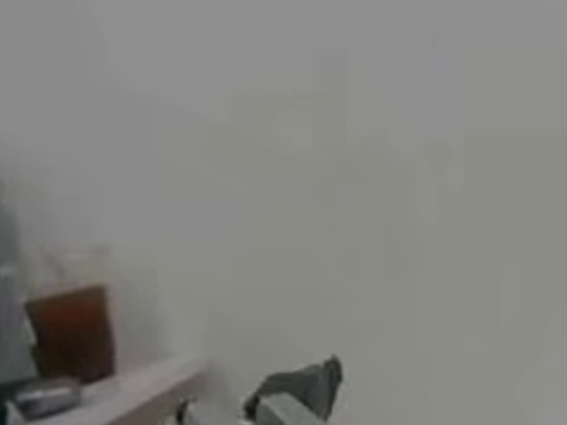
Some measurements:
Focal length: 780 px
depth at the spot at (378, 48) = 71.5 cm.
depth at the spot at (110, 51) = 80.4 cm.
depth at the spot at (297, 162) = 75.4 cm.
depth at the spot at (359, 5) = 71.7 cm.
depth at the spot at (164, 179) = 80.0 cm.
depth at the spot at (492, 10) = 67.5 cm.
